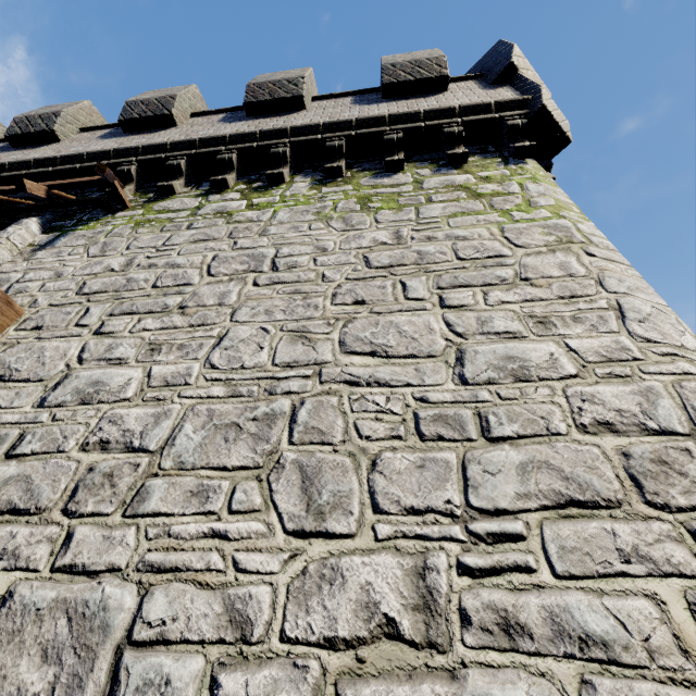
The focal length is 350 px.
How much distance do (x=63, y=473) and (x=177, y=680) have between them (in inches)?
63.9

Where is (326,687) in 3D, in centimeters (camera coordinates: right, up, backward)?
(-9, -150, -154)

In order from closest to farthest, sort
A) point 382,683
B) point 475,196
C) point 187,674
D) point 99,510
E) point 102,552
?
point 382,683
point 187,674
point 102,552
point 99,510
point 475,196

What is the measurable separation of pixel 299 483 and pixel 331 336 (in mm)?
1336

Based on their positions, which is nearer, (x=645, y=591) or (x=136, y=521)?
(x=645, y=591)

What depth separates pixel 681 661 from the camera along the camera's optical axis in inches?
57.6

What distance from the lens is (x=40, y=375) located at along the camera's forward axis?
10.6ft

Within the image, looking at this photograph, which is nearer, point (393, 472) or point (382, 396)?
point (393, 472)

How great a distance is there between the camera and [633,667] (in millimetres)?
1469

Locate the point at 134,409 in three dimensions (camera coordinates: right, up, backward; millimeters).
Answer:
(-1719, -494, -2799)

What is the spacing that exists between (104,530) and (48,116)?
10.7 meters

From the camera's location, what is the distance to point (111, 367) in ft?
10.5

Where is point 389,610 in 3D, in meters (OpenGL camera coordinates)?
(0.20, -1.28, -1.70)

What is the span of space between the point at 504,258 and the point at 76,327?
457 cm

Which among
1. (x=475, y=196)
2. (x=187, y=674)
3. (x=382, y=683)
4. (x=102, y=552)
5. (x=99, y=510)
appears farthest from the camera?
(x=475, y=196)

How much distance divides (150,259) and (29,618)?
3873 millimetres

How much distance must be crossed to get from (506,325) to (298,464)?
204cm

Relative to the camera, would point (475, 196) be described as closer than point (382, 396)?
No

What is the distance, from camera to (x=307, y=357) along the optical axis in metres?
2.98

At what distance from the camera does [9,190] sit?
588cm

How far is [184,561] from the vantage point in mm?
1966

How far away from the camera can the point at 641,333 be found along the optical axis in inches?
107

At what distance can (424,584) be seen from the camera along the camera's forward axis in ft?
5.76
